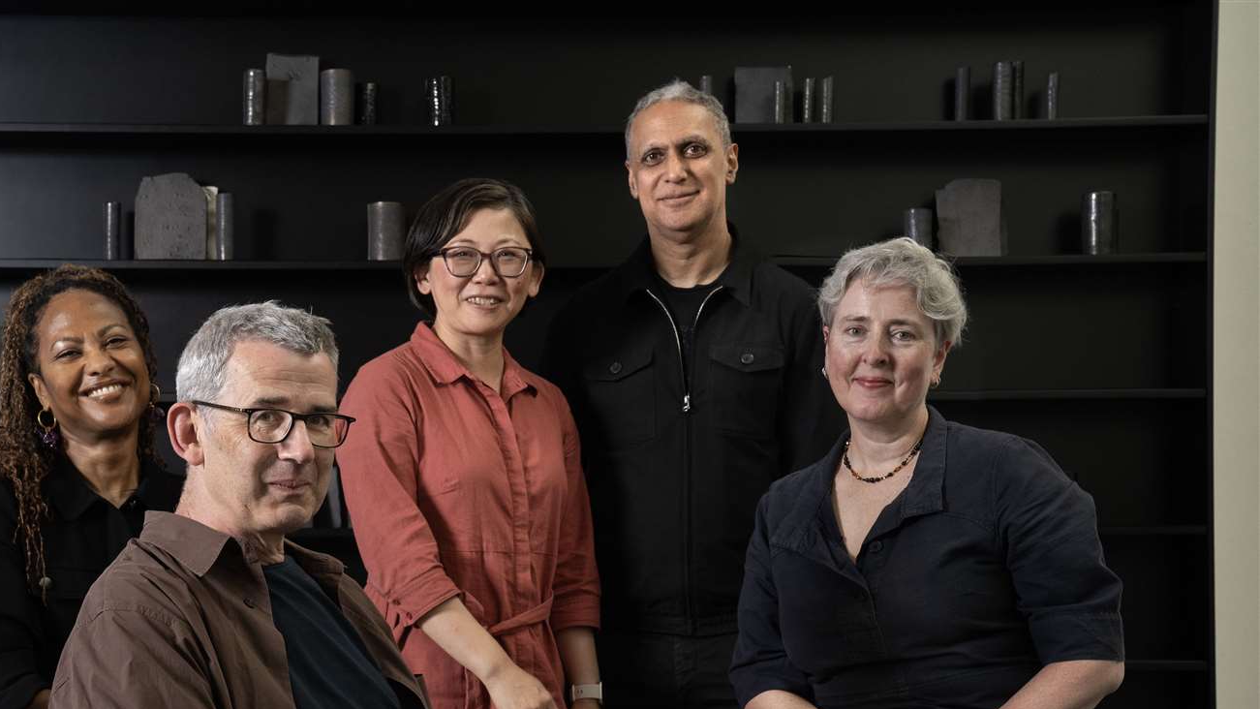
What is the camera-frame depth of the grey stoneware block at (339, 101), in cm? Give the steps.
Opposite edges: (337, 67), (337, 126)
Physical size across the line of sight ~ 16.2 cm
Apparent size = 126 - 67 = 59 px
Focal length ~ 1360 px
Depth = focal length * physical size / apparent size = 1360 * 16.2 / 59 = 373.4 cm
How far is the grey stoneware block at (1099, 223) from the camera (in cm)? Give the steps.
Opposite edges: (1099, 190), (1098, 256)
Physical size across the line of sight ~ 18.2 cm
Apparent size = sqrt((1099 - 1098)**2 + (256 - 190)**2) = 66 px
Depth = focal length * physical size / apparent size = 1360 * 18.2 / 66 = 375.0 cm
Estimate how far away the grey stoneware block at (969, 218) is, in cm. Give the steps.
Opposite edges: (969, 178), (969, 258)
Physical size across the line of sight ~ 22.2 cm
Apparent size = 258 - 178 = 80 px
Depth = focal length * physical size / apparent size = 1360 * 22.2 / 80 = 377.4 cm
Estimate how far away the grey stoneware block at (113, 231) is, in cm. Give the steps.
Opposite edges: (113, 201), (113, 261)
Physical size across the line of sight ~ 16.6 cm
Apparent size = 261 - 201 = 60 px
Depth = focal length * physical size / apparent size = 1360 * 16.6 / 60 = 376.3 cm
